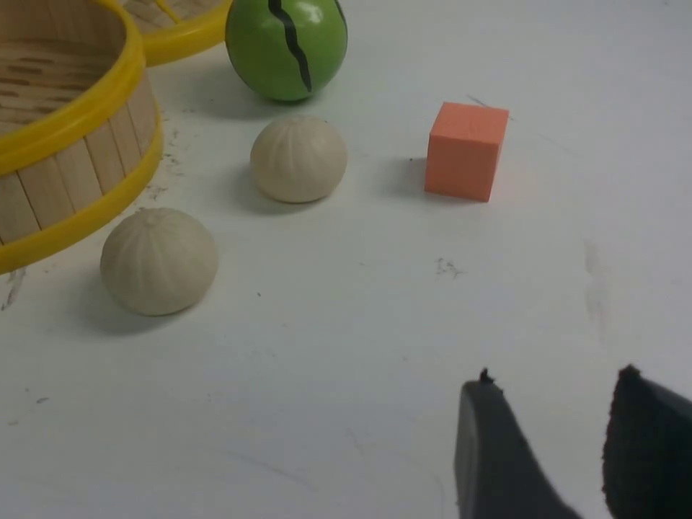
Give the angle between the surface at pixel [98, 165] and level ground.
approximately 86°
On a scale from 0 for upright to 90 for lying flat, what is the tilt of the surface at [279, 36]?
approximately 18°
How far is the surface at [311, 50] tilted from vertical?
approximately 2°
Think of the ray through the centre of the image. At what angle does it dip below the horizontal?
approximately 44°
